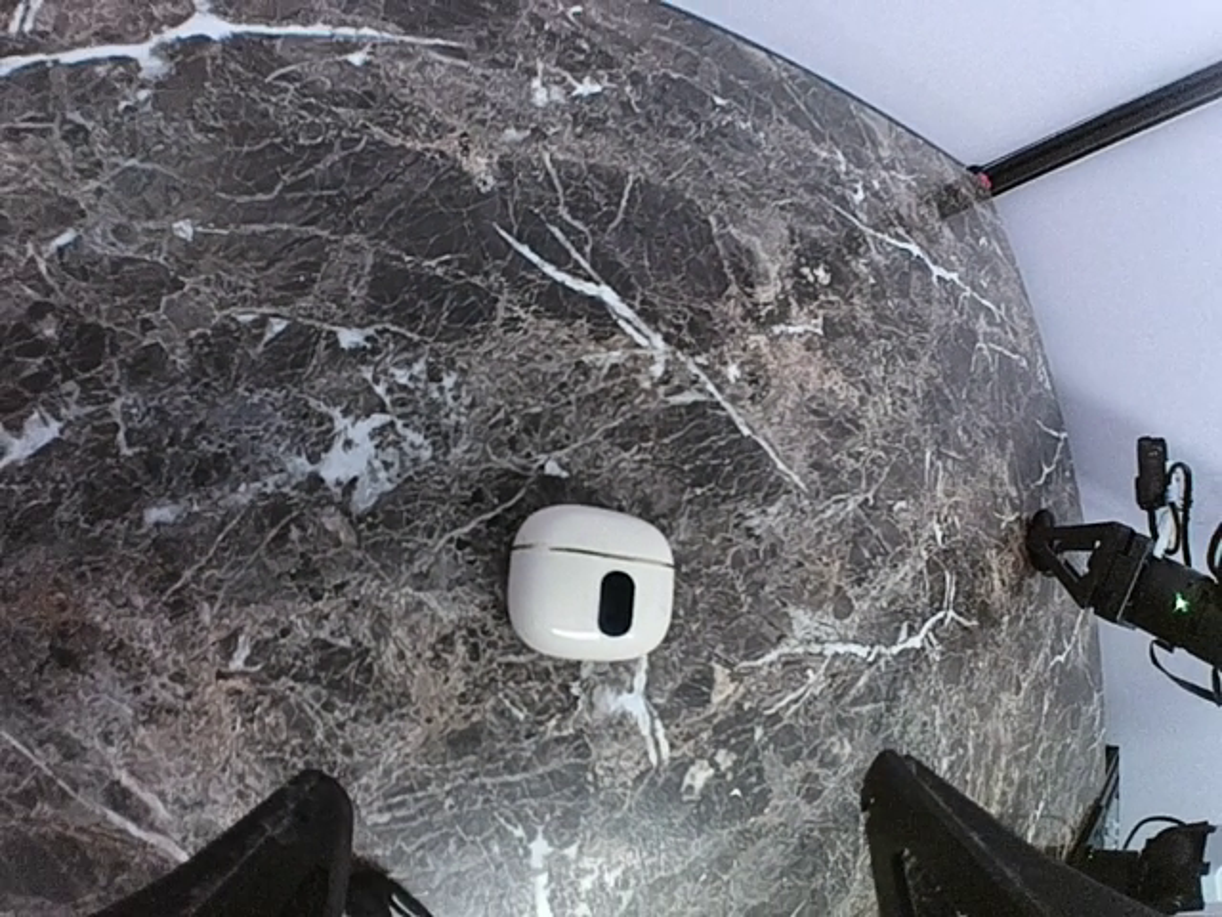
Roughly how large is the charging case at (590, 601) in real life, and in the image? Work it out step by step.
True size ≈ 4.4 cm
Edge pixels: (590, 507), (590, 661)
Size in the image = 661 - 507 = 154 px
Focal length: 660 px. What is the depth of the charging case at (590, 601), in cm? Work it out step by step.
Distance = focal length × true size / size in the image = 660 × 4.4 / 154 = 18.9 cm
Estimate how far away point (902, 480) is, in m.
0.333
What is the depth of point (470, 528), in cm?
18.8
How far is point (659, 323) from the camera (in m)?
0.249
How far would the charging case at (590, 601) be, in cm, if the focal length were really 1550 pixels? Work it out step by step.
Distance = focal length × true size / size in the image = 1550 × 4.4 / 154 = 44.3 cm
